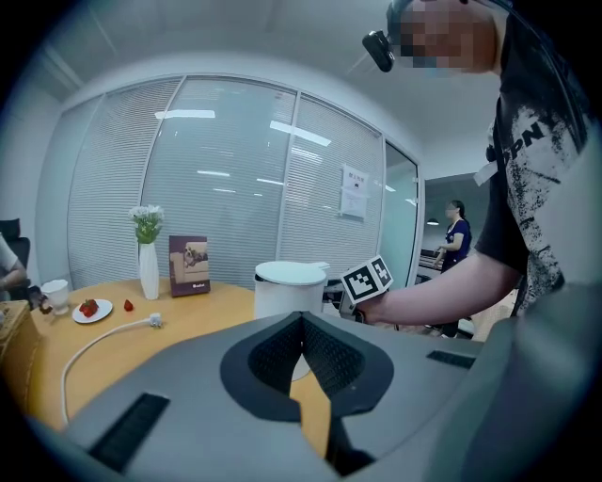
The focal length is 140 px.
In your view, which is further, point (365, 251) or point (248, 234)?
point (365, 251)

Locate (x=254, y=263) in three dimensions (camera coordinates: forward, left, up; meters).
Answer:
(1.039, 0.350, -0.158)

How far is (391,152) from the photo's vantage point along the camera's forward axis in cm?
151.0

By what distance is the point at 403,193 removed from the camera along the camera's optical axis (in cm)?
165.8

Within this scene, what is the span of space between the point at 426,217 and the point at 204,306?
142.70 inches

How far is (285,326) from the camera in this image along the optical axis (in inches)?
3.28

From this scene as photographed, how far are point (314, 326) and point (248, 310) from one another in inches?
19.06

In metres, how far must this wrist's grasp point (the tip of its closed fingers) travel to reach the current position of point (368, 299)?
0.204

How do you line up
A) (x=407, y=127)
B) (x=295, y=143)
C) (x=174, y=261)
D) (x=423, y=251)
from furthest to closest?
(x=423, y=251)
(x=407, y=127)
(x=295, y=143)
(x=174, y=261)

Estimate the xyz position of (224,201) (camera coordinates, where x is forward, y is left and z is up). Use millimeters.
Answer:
(918, 542, 287)

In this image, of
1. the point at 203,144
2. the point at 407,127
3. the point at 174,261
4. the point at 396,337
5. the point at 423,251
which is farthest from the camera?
the point at 423,251

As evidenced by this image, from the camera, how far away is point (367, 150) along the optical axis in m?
1.312

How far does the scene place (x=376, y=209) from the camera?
4.628ft

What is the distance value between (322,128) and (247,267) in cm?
139.6

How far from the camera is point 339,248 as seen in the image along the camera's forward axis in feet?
4.208

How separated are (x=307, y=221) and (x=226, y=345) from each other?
111.9 centimetres

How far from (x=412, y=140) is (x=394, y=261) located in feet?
6.397

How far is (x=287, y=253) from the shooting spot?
112.1 centimetres

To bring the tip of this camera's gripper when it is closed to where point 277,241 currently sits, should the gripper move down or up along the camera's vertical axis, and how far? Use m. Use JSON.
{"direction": "up", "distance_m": 0.059}

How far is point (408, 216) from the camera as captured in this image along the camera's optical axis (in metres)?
1.730

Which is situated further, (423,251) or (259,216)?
(423,251)

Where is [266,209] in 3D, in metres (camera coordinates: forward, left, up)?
(1.027, 0.254, 0.245)

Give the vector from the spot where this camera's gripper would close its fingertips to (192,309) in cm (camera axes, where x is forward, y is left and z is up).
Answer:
(29.0, 38.8, -18.2)

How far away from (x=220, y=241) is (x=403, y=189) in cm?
225.2

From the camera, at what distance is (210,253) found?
920 mm

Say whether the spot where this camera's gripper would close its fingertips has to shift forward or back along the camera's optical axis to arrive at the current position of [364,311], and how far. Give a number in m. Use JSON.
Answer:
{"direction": "forward", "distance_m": 0.154}

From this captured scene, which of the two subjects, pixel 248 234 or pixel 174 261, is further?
pixel 248 234
